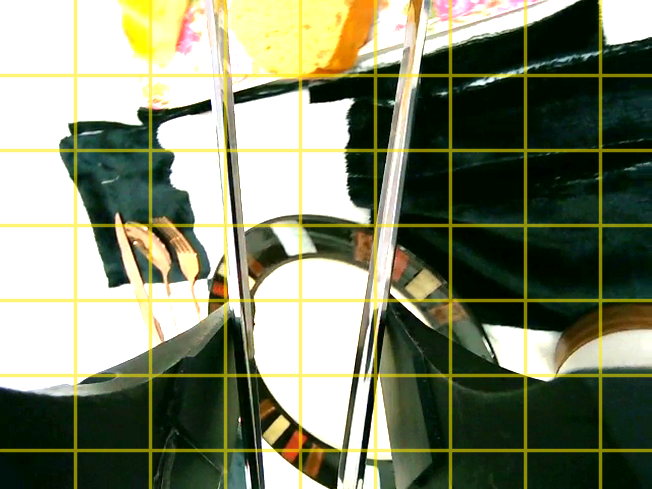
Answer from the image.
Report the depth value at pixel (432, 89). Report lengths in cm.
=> 19.8 cm
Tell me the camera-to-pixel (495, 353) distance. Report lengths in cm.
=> 21.3 cm
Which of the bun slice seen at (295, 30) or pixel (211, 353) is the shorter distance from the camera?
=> pixel (211, 353)
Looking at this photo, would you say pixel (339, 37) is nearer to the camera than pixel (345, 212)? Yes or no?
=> yes
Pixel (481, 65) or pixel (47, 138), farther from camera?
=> pixel (47, 138)
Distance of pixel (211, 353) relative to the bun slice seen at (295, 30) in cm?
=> 17.4 cm
